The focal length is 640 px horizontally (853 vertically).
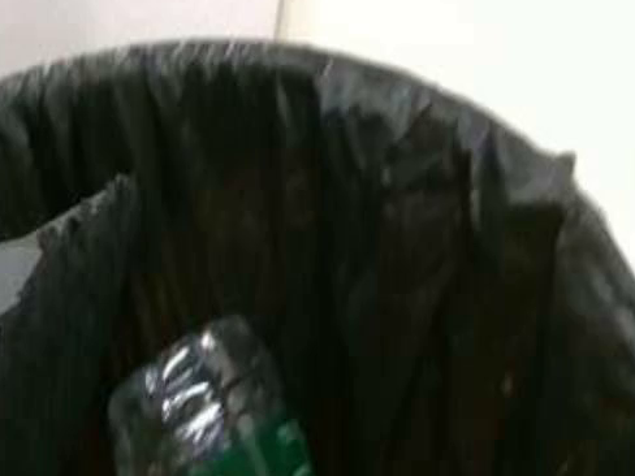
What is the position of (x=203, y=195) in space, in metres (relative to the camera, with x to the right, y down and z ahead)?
(-0.038, -0.011, 0.218)

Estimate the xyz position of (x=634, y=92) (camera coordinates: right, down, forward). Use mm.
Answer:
(249, -86, 479)

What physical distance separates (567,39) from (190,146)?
40.8cm

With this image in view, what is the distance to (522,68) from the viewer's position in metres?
0.55

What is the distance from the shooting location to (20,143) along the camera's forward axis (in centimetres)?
20.0

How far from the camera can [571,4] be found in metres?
0.51

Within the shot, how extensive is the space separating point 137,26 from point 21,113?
532mm

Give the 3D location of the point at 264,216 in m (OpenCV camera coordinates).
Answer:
(-0.018, -0.006, 0.220)

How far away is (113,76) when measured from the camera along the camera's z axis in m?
0.20

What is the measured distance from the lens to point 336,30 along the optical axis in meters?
0.74

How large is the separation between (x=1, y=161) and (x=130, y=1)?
52.9 cm

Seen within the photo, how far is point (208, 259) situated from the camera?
0.739 ft

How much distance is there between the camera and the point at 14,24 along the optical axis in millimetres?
630

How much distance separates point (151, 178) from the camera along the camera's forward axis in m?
0.21

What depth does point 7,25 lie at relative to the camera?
0.63 metres
